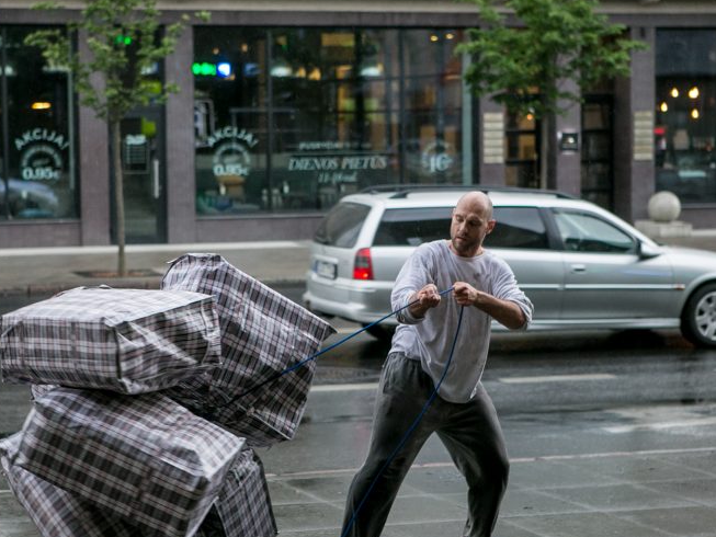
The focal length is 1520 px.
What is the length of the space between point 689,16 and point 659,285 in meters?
17.6

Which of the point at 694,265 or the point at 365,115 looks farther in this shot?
the point at 365,115

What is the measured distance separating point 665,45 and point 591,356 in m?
18.3

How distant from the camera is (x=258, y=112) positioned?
29587 millimetres

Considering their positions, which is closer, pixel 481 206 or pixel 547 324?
pixel 481 206

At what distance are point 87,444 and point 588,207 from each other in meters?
10.7

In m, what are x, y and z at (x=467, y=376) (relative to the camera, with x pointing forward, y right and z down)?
(6.79, 0.49, 0.48)

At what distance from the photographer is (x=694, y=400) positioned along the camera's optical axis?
498 inches

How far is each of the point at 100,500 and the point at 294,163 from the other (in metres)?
24.5

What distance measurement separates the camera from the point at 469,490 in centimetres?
707

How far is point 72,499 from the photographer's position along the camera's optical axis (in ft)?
19.3

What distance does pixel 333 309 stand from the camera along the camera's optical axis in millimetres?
15165

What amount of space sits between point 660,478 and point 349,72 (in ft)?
71.1

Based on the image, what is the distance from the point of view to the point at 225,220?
1160 inches

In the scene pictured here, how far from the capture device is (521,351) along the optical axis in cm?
1563

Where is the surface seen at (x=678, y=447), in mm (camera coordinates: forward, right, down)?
(10626, 2247, 1258)

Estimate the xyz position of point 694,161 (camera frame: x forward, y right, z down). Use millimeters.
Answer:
(32409, 7195, -2285)

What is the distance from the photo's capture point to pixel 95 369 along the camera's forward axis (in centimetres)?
563

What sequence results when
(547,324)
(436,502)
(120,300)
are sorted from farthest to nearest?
1. (547,324)
2. (436,502)
3. (120,300)

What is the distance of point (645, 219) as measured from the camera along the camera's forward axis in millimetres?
31770

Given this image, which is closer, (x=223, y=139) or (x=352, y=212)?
(x=352, y=212)

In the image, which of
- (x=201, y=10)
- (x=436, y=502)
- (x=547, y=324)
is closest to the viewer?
(x=436, y=502)

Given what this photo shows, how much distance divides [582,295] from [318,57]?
15575 millimetres
